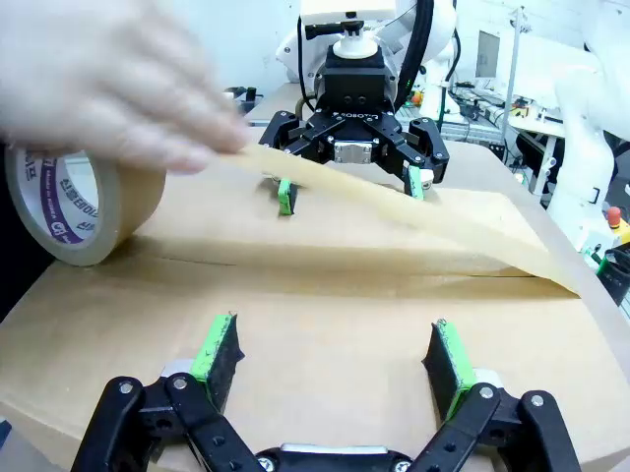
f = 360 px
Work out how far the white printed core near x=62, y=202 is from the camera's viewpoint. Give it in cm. 20.9 centimeters.
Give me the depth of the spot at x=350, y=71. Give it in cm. 26.5 centimeters.
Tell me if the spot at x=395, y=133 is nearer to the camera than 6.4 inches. No.
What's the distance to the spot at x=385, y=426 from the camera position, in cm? 11.3 centimeters.
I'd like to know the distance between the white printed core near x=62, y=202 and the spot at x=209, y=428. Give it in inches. 8.5 inches.
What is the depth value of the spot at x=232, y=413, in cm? 11.5 centimeters.
